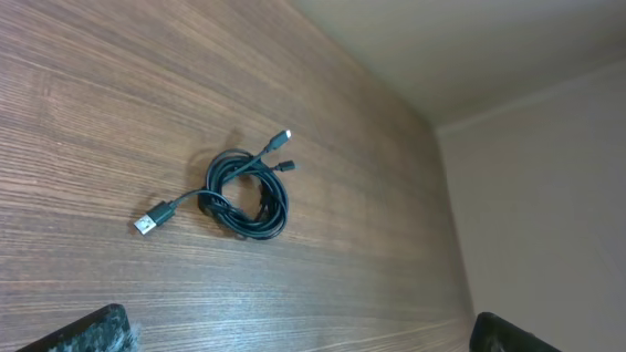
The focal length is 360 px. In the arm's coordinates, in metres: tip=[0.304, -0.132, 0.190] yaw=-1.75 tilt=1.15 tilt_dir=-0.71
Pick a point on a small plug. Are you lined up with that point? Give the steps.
Small plug: at (158, 215)
Where the gripper would land if lowered vertically: (50, 350)
Offset right in the image ≈ 0.044 m
Offset up in the image ≈ 0.101 m
Image right, in the arm's axes = (cos(yaw), sin(yaw)) = (cos(-1.75), sin(-1.75)) = (-0.178, -0.984)
Image up, in the arm's axes = (-sin(yaw), cos(yaw)) = (0.984, -0.178)
Move = offset right · image right + offset up · image up = 0.044 · (-0.178, -0.984) + 0.101 · (0.984, -0.178) = (0.092, -0.061) m
Goal = tip + move = (0.304, -0.132) + (0.092, -0.061) = (0.396, -0.193) m
Distance to move = √(0.092² + (-0.061)²) = 0.110 m
Lined up (within 0.02 m)? 0.110 ≥ 0.02, so no
